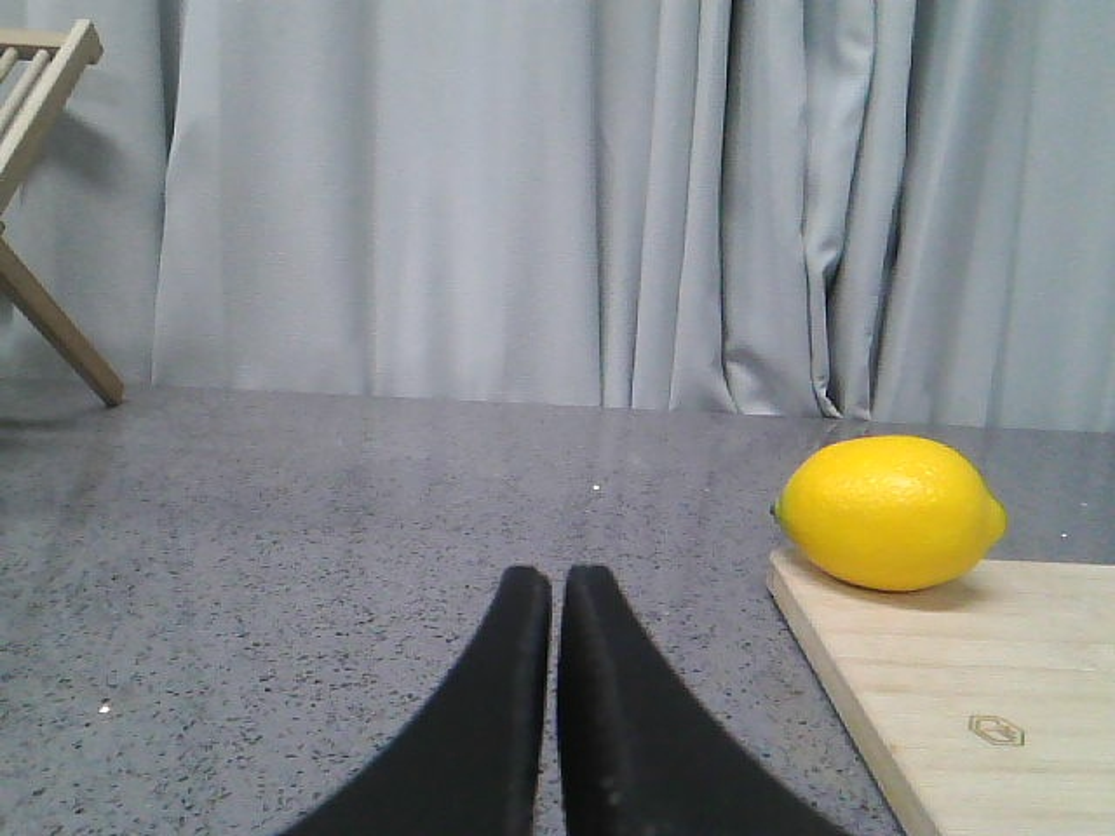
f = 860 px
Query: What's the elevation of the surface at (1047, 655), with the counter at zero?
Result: roughly 1.7 cm
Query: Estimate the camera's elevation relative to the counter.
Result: roughly 18.5 cm
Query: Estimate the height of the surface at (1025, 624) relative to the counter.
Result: roughly 1.7 cm
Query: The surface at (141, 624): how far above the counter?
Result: roughly 0.0 cm
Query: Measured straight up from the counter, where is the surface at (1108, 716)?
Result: roughly 1.5 cm
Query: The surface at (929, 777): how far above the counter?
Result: roughly 1.8 cm
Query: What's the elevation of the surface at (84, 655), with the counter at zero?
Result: roughly 0.0 cm
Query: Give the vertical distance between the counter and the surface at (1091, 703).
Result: roughly 1.6 cm
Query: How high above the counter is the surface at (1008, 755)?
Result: roughly 1.7 cm
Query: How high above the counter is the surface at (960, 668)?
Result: roughly 1.8 cm
